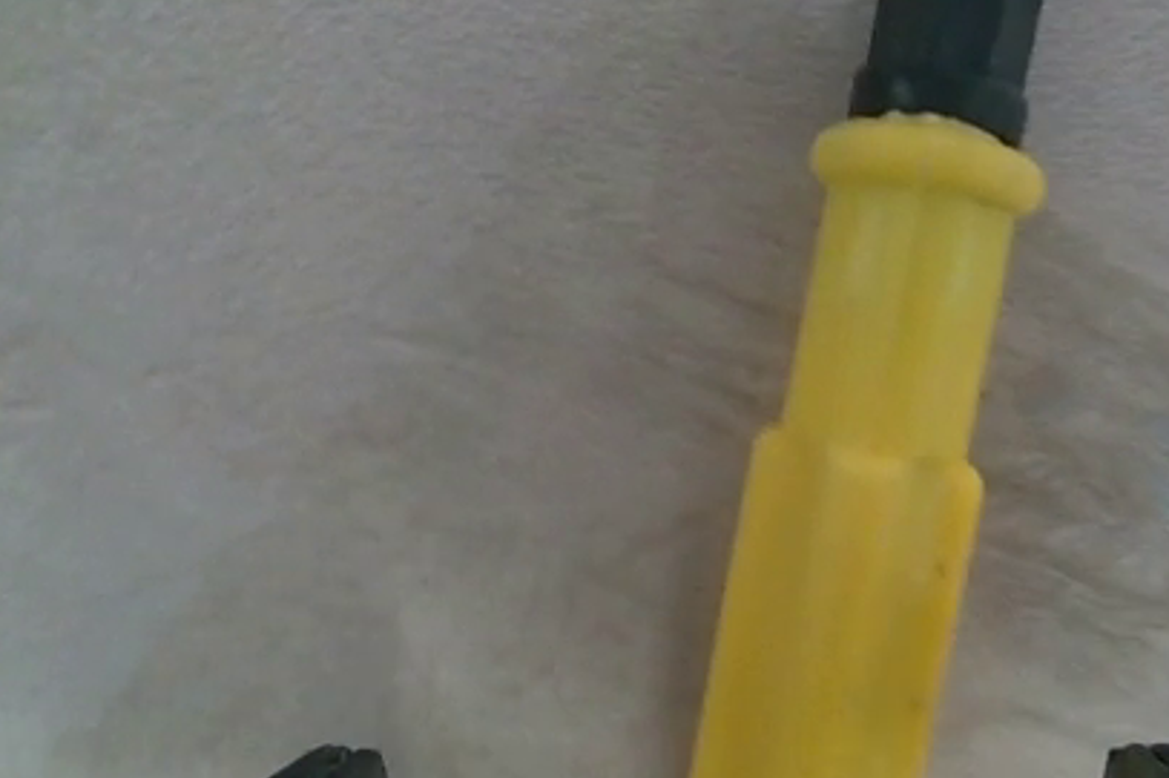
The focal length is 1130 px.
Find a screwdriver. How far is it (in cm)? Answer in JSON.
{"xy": [863, 489], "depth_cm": 8.6}
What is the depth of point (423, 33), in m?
0.10
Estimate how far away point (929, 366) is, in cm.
8.6
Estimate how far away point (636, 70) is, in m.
0.10
